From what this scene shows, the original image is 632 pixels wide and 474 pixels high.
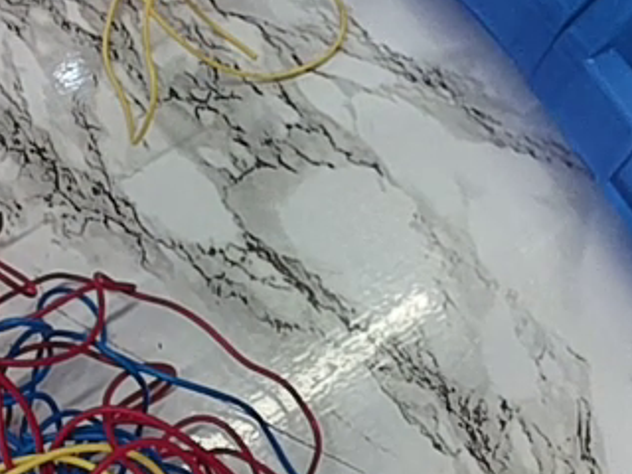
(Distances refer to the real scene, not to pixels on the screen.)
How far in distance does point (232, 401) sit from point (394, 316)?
0.191 feet

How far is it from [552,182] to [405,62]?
2.80 inches

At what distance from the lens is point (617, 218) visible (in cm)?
24.2

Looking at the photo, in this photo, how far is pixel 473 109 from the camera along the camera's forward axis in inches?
9.83

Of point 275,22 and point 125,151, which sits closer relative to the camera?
point 125,151

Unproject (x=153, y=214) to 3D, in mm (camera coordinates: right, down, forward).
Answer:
(-53, -8, 219)

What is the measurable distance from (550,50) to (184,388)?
0.158 m

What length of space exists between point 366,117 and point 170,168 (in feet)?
0.235

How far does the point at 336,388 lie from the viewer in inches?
8.16

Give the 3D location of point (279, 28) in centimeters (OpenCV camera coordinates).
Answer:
(-1.4, -7.9, 25.2)

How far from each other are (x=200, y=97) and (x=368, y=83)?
6.1 centimetres

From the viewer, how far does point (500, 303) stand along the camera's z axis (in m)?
0.224

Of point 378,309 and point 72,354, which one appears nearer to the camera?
point 72,354

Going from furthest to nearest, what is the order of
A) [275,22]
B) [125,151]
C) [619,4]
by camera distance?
[275,22]
[125,151]
[619,4]

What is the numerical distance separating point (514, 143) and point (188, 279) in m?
0.129

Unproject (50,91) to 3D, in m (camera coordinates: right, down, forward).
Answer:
(-0.096, -0.053, 0.231)

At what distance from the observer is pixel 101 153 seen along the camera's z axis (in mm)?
225

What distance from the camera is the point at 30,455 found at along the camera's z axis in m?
0.172

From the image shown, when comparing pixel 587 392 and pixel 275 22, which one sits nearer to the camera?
pixel 587 392

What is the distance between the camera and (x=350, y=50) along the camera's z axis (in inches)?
9.91

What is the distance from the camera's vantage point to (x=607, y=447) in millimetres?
211

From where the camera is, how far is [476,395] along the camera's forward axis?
21.2cm

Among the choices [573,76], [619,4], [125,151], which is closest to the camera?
[619,4]
